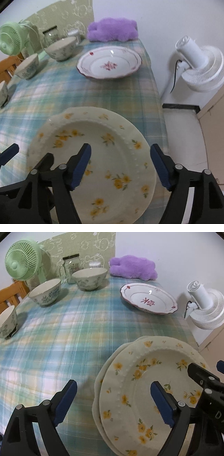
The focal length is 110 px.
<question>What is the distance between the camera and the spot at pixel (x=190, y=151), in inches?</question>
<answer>30.4</answer>
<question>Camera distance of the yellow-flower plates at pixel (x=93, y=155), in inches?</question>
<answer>6.2</answer>
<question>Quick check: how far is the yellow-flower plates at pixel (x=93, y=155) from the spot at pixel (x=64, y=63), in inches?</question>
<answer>13.0</answer>
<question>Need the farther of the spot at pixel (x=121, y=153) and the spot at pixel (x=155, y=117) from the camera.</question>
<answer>spot at pixel (x=155, y=117)</answer>
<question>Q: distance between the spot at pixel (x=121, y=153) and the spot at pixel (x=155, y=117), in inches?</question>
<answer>4.1</answer>
